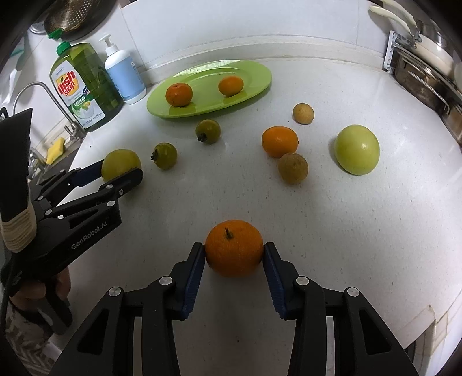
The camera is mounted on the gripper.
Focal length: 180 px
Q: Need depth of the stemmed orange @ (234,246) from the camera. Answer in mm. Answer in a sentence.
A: From the lens, the stemmed orange @ (234,246) is about 103 mm away.
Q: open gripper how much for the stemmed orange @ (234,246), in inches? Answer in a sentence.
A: To fit around the stemmed orange @ (234,246), the fingers should spread 1.5 in.
